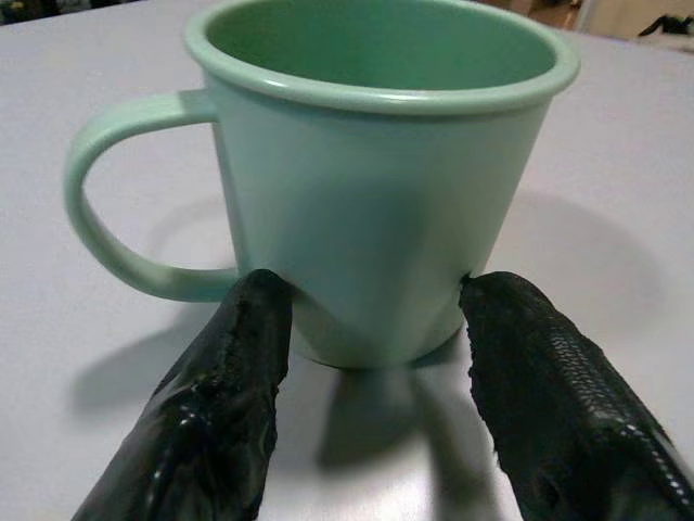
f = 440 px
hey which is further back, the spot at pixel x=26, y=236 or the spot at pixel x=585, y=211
the spot at pixel x=585, y=211

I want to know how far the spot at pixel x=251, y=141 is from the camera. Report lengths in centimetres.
7.6 cm

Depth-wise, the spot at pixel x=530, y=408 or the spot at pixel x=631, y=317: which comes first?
the spot at pixel x=530, y=408

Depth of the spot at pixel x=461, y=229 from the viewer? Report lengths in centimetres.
9.6 cm

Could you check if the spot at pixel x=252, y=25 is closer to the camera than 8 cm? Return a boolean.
false

